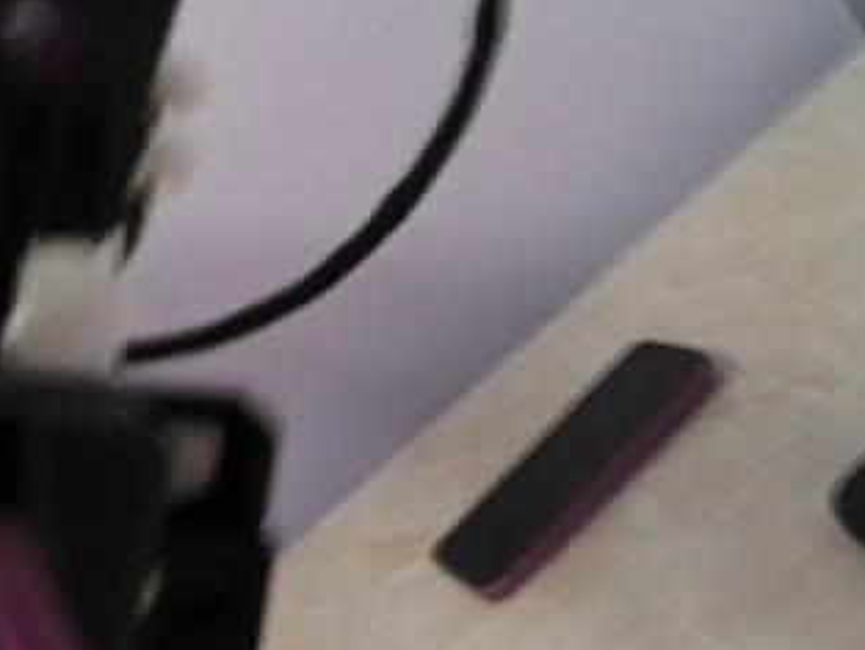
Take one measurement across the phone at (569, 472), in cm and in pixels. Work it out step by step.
Actual size: about 14.7 cm
Edges: (463, 580), (693, 349)
Size in the image = sqrt((693 - 463)^2 + (580 - 349)^2) = 326 px
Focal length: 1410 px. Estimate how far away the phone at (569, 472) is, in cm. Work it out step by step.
Distance = focal length * actual size / size in the image = 1410 * 14.7 / 326 = 63.6 cm
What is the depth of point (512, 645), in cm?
57.2
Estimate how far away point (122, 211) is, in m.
0.189
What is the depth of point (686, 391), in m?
0.600
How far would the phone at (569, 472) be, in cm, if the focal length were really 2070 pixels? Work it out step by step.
Distance = focal length * actual size / size in the image = 2070 * 14.7 / 326 = 93.3 cm
